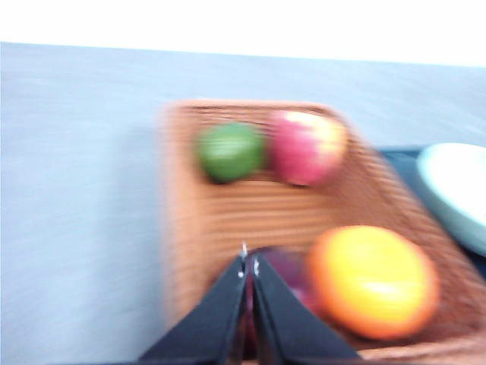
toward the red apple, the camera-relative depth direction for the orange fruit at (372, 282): farther
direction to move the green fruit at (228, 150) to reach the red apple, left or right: right
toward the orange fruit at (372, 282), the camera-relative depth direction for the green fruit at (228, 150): closer
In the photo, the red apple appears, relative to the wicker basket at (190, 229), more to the right.
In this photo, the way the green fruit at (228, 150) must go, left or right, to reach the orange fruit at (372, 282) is right.
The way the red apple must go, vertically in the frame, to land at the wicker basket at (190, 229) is down.
